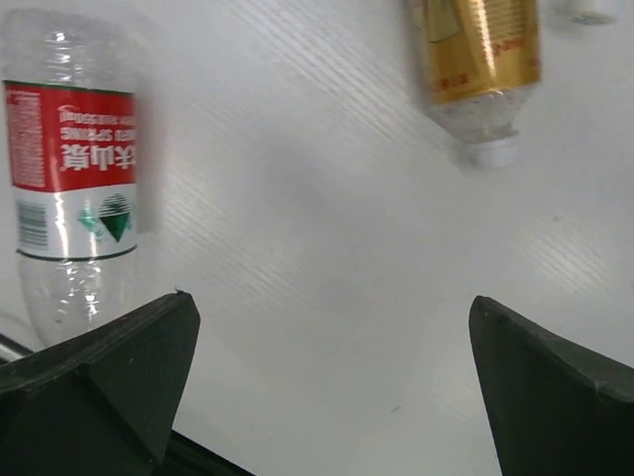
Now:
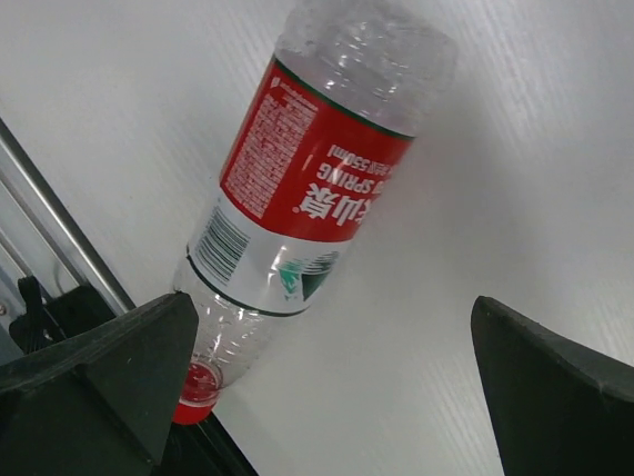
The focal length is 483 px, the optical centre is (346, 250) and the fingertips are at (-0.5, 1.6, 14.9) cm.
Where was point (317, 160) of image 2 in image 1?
[56, 127]
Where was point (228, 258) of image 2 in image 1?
[39, 229]
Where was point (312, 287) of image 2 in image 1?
[120, 227]
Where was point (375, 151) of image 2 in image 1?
[98, 107]
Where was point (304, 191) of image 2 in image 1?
[61, 153]
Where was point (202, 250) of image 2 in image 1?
[24, 238]
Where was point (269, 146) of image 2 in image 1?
[23, 135]
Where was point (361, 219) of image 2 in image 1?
[125, 163]
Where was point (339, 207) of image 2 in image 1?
[94, 155]
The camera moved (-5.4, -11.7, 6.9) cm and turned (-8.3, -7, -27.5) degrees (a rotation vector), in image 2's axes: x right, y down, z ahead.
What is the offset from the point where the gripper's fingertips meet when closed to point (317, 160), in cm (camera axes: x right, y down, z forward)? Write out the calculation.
In image 1: (56, 127)
Lens distortion: small
Without the rotation = (56, 127) rotated by (8.3, 7, 27.5) degrees = (218, -50)
Shift in y = -50 - 160 = -210 px
Pixels from centre = -50 - 250 = -300 px
Depth = (focal length * move down - pixels from centre * move ahead) / shift = (483 * (-11.7) - (-300) * 6.9) / (-210) = (-5651.1 - (-2070)) / (-210) = -3581.1 / (-210) = 17.1 cm
Right of the camera = (x - centre x) * depth / focal length = (317 - 346) * 17.1 / 483 = -1.0 cm
Down from the camera = (y - centre y) * depth / focal length = (160 - 250) * 17.1 / 483 = -3.2 cm
From the fingertips = (right, down, depth) - fingertips = (-1.0, -3.2, 17.1) - (-0.5, 1.6, 14.9) = (-0.5, -4.8, 2.2) cm
Between the fingers? no
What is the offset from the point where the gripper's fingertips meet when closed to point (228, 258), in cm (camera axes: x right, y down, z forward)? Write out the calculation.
In image 1: (39, 229)
Lens distortion: small
Without the rotation = (39, 229) rotated by (8.3, 7, 27.5) degrees = (163, 41)
Shift in y = 41 - 258 = -217 px
Pixels from centre = 41 - 250 = -209 px
Depth = (focal length * move down - pixels from centre * move ahead) / shift = (483 * (-11.7) - (-209) * 6.9) / (-217) = (-5651.1 - (-1442.1)) / (-217) = -4209 / (-217) = 19.4 cm
Right of the camera = (x - centre x) * depth / focal length = (228 - 346) * 19.4 / 483 = -4.7 cm
Down from the camera = (y - centre y) * depth / focal length = (258 - 250) * 19.4 / 483 = 0.3 cm
From the fingertips = (right, down, depth) - fingertips = (-4.7, 0.3, 19.4) - (-0.5, 1.6, 14.9) = (-4.2, -1.3, 4.5) cm
Between the fingers? no
